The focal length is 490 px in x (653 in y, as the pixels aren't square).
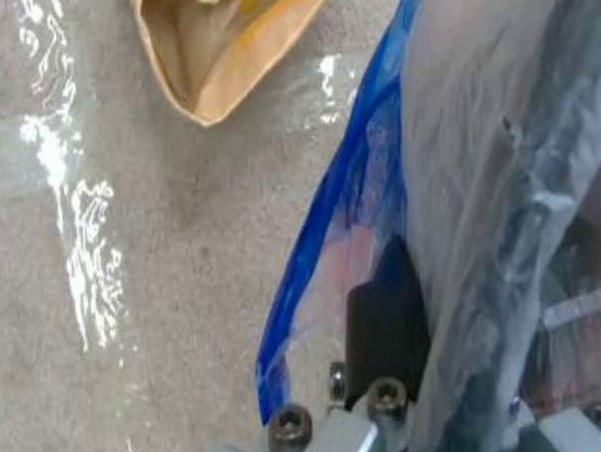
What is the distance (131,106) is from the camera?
1.332 ft

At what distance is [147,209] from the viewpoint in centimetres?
40.8

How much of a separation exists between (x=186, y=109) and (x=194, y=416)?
0.190 m

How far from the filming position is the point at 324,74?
43.4cm

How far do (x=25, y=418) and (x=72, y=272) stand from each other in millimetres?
90

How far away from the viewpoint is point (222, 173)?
418 mm

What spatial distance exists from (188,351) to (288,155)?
0.149 meters

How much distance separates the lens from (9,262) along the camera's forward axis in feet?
1.282

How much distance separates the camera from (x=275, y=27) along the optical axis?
1.210 ft

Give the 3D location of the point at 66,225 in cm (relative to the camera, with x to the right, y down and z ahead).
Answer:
(-17.7, 0.0, 39.7)

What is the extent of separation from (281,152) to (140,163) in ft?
0.369

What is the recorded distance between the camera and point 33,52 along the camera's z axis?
0.395m

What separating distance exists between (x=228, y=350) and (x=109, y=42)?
20.4 centimetres

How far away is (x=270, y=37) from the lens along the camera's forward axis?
0.367m

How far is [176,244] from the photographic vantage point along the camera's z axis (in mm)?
412

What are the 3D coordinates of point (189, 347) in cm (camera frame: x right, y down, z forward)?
(-9.0, 7.6, 41.3)

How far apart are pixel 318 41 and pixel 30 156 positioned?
234mm

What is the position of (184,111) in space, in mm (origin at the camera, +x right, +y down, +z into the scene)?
(-76, -57, 344)
